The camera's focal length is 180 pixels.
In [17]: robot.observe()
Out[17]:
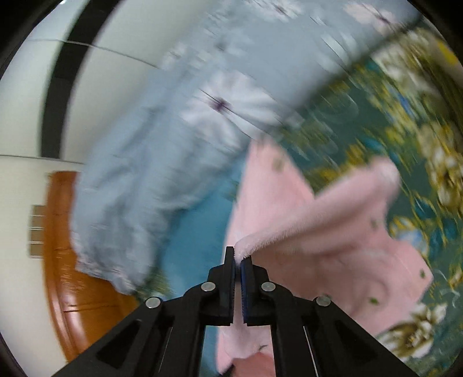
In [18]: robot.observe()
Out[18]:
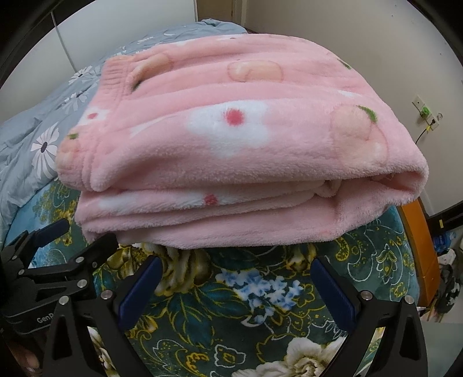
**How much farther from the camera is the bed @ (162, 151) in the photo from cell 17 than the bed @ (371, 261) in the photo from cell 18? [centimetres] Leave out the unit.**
18.7

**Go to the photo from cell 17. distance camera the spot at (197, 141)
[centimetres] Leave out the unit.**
39.8

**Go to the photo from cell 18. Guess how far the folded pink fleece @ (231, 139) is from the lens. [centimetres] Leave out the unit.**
7.9

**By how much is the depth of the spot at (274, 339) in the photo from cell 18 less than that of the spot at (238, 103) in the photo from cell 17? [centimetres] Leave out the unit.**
9.5

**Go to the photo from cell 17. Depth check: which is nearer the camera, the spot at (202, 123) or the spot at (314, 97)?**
spot at (314, 97)

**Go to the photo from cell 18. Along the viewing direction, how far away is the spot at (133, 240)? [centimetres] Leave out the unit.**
12.5

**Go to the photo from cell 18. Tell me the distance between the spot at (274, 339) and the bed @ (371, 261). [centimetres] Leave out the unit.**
24.3

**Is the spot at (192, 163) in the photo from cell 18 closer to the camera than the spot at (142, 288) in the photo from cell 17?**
Yep.

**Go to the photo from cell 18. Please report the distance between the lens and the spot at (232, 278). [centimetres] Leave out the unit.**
27.3

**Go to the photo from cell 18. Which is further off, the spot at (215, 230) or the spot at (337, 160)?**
spot at (215, 230)

